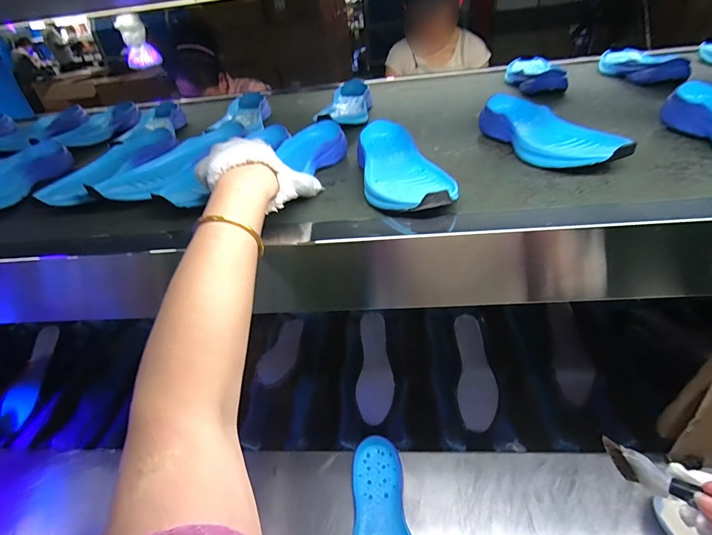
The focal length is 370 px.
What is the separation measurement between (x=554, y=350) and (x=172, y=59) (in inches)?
57.75

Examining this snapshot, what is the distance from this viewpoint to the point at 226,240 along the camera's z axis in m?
0.294

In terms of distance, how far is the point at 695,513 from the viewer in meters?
0.314

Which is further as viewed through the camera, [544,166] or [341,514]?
[341,514]

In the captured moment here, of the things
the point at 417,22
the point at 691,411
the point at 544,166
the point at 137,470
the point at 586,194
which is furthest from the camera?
the point at 417,22

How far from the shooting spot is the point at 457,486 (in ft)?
1.889

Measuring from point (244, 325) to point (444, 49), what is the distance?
1461 mm

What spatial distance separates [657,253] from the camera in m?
0.738

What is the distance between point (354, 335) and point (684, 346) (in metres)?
0.675

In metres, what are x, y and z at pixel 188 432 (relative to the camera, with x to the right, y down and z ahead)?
(-0.091, 0.090, 0.205)

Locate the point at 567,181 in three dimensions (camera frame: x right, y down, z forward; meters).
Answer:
(0.246, -0.099, 0.436)

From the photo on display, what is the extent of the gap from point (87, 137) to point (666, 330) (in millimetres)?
1279

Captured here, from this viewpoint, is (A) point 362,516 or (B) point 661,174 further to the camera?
(A) point 362,516

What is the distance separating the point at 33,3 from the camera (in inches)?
52.64

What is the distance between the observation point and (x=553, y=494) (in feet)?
1.826

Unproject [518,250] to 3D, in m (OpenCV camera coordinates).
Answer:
(0.318, -0.033, 0.734)

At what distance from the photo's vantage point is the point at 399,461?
23.45 inches

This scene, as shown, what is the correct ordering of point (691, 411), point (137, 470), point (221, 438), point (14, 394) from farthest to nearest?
point (14, 394), point (691, 411), point (221, 438), point (137, 470)

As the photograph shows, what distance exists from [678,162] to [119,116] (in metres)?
1.058

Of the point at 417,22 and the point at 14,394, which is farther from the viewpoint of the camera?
the point at 417,22

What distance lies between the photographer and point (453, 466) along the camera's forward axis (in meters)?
0.598

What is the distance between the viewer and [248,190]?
0.334 m

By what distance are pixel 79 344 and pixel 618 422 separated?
115.0 centimetres
